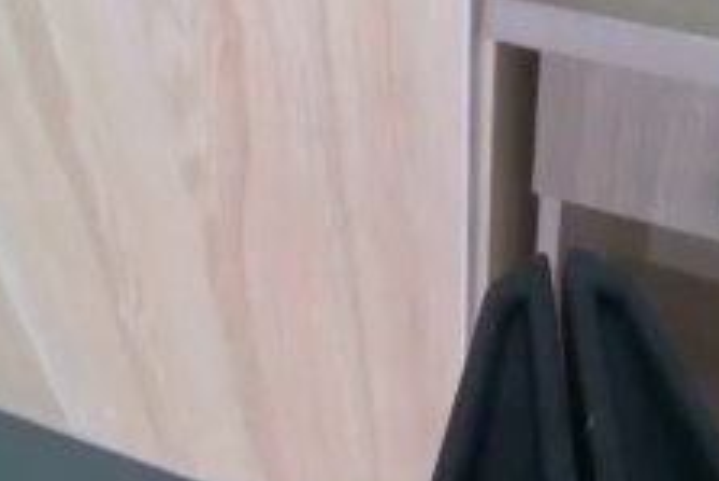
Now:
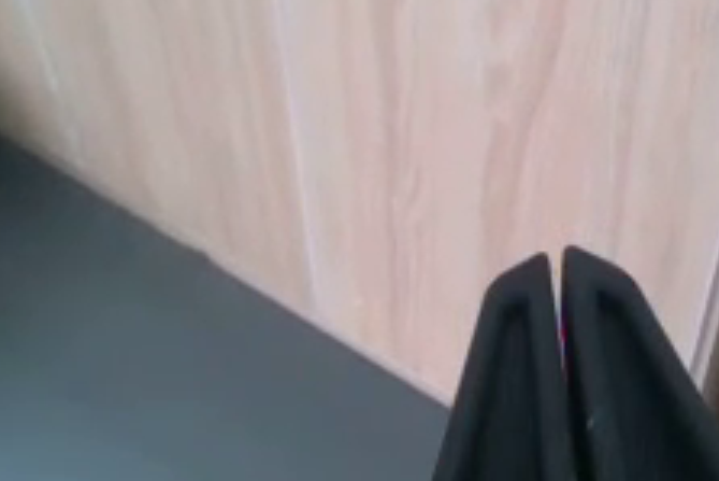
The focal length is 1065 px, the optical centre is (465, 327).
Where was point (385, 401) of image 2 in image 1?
out of view
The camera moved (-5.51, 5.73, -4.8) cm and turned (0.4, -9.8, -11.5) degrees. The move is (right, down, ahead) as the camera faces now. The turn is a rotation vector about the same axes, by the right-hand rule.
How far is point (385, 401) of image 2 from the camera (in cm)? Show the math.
Match in image 1: out of view, so can't triangulate
Estimated depth ~ 108.0 cm
